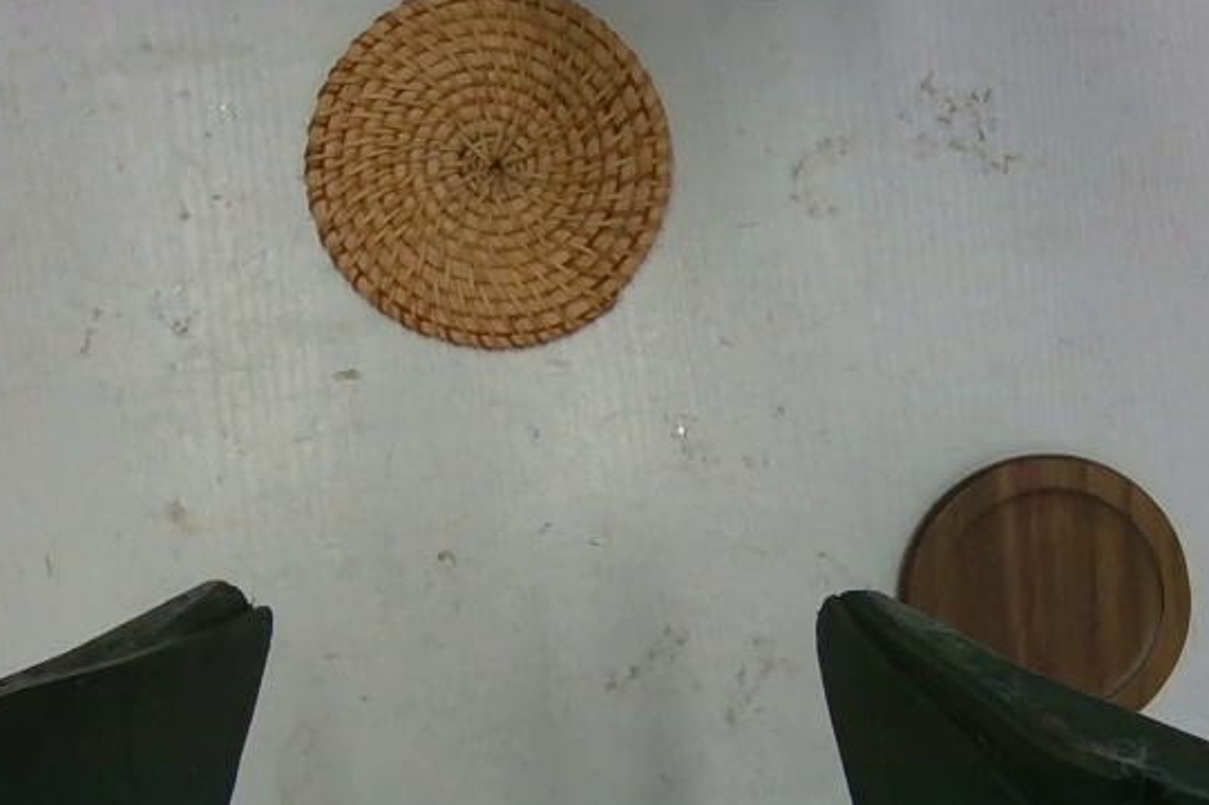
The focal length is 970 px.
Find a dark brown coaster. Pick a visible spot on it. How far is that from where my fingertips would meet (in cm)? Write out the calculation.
Where the fingertips would meet: pixel (536, 614), depth: about 14.9 cm
Dark brown coaster: pixel (1046, 569), depth: about 29.4 cm
Ahead = object depth - fingertip depth = 29.4 - 14.9 = 14.5 cm
Right of the fingertips: about 15.3 cm
Down from the fingertips: about 0.4 cm
Straight-line distance = sqrt(ahead^2 + right^2 + down^2) = sqrt(14.5^2 + 15.3^2 + 0.4^2) = 21.1 cm
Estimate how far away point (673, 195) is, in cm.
29.2
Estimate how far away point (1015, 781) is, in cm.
8.9
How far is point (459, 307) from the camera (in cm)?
28.7
